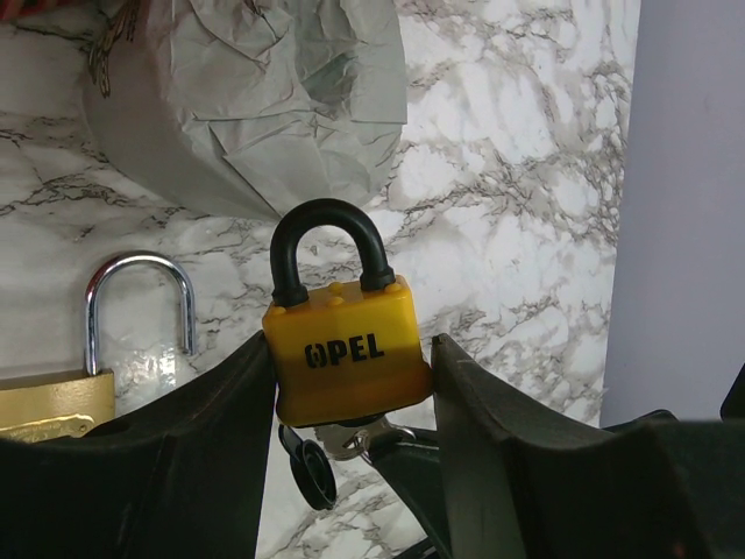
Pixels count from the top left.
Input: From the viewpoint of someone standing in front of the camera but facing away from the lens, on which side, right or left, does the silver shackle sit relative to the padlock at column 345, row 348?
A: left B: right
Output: A: left
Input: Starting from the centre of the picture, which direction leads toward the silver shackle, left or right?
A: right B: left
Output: B: left
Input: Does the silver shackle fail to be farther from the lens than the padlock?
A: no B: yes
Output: A: no
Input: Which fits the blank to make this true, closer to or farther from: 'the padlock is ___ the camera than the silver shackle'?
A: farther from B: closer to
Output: B: closer to
